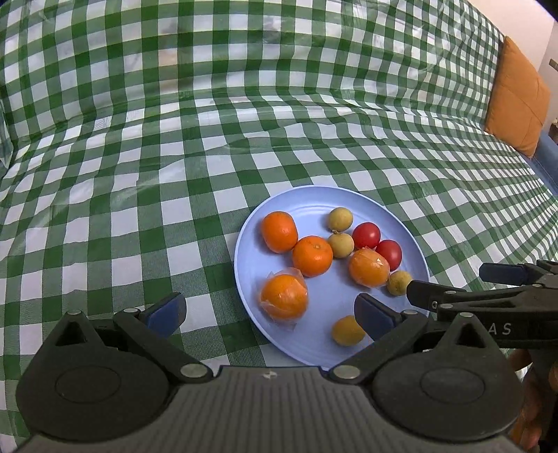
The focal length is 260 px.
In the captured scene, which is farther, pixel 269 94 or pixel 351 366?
pixel 269 94

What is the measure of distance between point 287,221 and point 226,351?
0.126m

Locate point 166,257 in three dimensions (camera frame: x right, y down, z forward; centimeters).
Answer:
(-10.3, 2.5, 23.8)

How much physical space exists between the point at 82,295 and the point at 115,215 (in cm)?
9.8

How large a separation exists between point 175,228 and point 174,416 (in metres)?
0.233

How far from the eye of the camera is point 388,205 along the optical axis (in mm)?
328

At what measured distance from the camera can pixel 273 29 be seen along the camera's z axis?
35.8cm

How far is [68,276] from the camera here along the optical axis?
0.652ft

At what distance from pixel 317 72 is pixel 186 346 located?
51.6 centimetres

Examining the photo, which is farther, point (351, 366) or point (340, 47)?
point (340, 47)

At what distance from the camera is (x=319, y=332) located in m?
0.211

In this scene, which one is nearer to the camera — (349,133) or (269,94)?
(349,133)

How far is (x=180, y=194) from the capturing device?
279 millimetres

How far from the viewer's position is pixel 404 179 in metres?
0.353

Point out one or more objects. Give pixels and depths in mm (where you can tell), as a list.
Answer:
- green-checked cloth (140, 174): 284 mm
- blue plate (415, 244): 253 mm
- orange cushion (516, 101)
- small yellow-orange fruit (347, 330): 196 mm
- wrapped orange (284, 296): 192 mm

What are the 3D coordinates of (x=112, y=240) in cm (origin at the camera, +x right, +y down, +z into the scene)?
(-16.8, 0.9, 23.7)

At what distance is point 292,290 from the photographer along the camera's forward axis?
0.193 meters

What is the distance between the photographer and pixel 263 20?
0.342 meters
